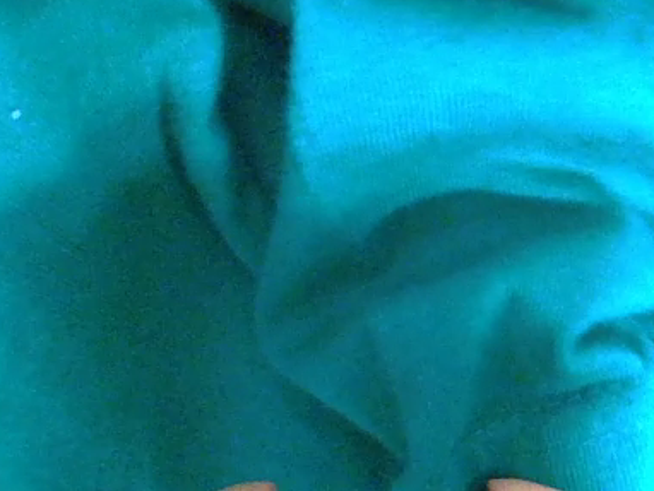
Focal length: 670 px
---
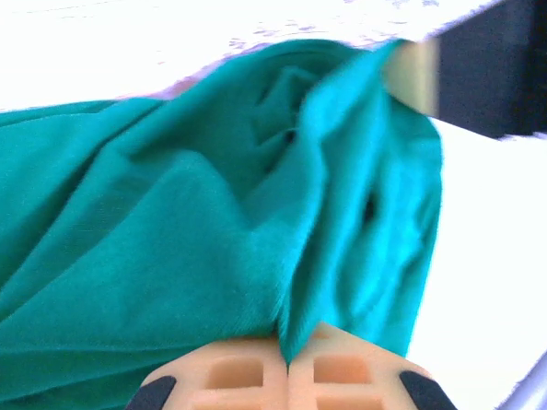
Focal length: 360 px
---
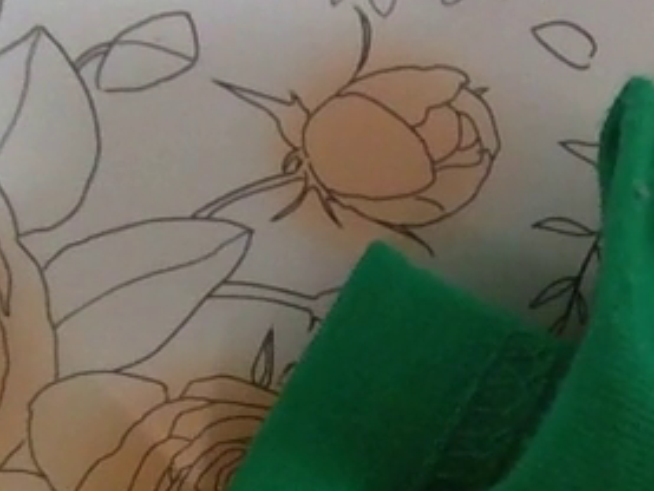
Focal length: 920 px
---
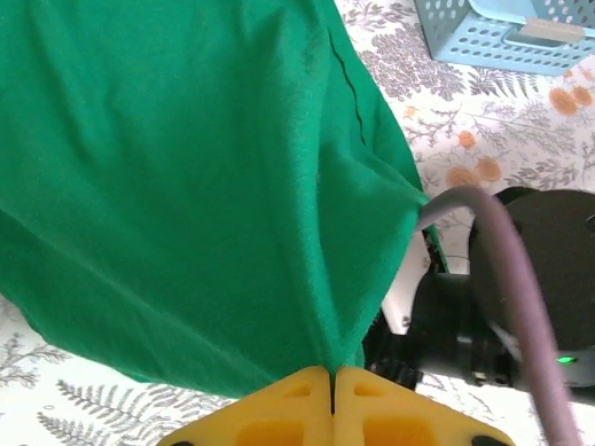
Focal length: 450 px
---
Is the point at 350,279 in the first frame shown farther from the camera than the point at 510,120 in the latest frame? No.
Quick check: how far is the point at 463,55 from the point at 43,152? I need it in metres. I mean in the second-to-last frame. 0.040
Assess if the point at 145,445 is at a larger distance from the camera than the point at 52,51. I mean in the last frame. No.
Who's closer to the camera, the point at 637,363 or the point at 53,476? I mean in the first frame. point at 637,363
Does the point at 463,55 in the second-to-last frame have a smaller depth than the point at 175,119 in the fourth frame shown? Yes.
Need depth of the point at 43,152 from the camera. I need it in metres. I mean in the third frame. 0.087
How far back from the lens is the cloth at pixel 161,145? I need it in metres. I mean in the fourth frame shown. 0.317
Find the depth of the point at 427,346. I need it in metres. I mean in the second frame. 0.265
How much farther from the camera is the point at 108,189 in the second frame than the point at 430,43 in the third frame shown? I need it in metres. 0.099
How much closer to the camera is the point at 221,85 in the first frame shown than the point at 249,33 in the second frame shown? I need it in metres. 0.195
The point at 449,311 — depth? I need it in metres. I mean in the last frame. 0.222
